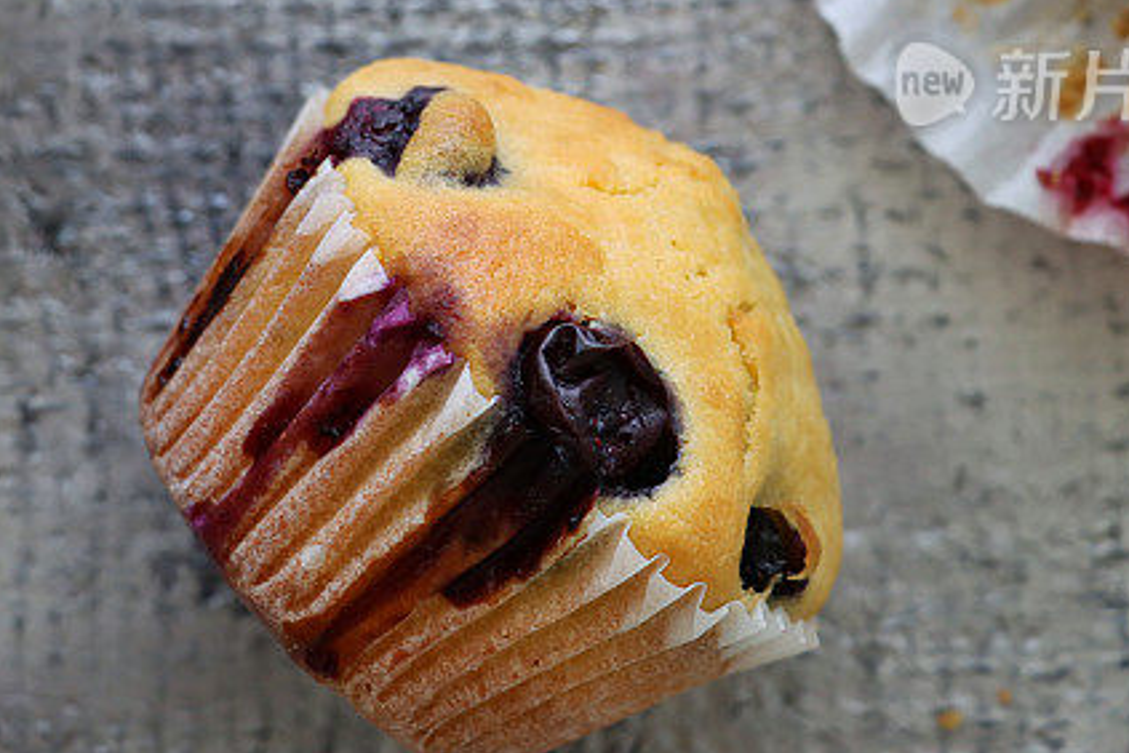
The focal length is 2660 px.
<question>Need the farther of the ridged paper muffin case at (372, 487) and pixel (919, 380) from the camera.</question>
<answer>I'd go with pixel (919, 380).</answer>
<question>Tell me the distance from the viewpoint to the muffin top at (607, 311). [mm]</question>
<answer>About 258 mm from the camera.</answer>
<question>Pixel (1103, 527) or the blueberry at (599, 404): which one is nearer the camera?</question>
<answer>Closer: the blueberry at (599, 404)</answer>
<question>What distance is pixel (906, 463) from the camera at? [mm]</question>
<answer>That's 312 mm.</answer>
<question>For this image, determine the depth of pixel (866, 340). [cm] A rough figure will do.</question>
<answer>31 cm from the camera.</answer>
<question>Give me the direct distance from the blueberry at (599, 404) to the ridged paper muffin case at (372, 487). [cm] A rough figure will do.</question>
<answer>I get 2 cm.</answer>
